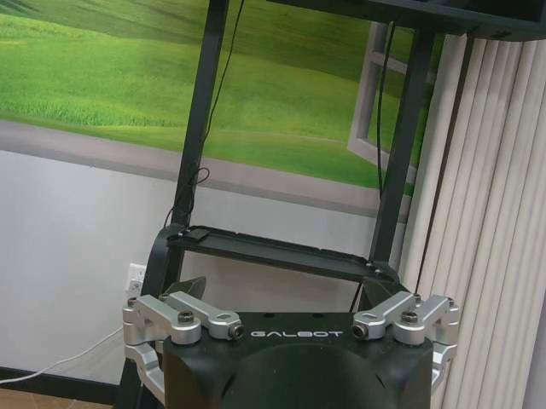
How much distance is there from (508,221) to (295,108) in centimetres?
63.0

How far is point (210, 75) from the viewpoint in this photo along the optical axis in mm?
811

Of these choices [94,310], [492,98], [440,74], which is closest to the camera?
[492,98]

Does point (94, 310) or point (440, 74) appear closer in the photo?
point (440, 74)

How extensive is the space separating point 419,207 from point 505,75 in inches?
15.26

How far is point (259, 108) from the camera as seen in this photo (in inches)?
37.17

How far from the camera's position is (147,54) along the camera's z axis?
0.92 metres

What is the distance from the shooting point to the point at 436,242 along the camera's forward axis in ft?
2.77

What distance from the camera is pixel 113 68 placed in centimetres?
92.2

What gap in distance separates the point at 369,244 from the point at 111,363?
84.2cm

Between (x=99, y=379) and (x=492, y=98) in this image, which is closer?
(x=492, y=98)

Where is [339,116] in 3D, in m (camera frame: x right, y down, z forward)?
(0.199, -0.263, 0.953)

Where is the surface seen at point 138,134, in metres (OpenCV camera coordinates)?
(-0.368, -0.209, 0.937)

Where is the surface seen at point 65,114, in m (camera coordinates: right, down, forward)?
(-0.571, -0.263, 0.926)

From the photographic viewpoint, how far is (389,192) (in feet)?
2.73

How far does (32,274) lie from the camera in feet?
3.14

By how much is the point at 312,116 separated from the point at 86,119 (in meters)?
0.64

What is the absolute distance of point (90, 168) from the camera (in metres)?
0.94

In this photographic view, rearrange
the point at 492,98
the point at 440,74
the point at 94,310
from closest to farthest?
the point at 492,98
the point at 440,74
the point at 94,310

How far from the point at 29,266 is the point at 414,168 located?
45.11 inches

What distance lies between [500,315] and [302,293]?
20.33 inches

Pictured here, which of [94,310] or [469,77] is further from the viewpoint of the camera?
[94,310]

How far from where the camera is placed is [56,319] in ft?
3.17
